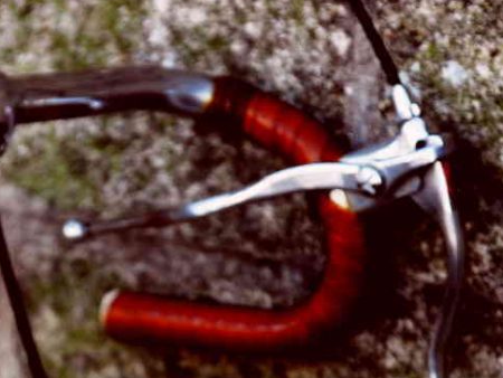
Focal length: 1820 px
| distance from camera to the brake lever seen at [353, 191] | 33.7 in. |
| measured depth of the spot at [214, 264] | 41.2 in. |
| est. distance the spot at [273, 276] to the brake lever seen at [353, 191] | 6.9 in. |
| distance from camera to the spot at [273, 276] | 40.4 in. |
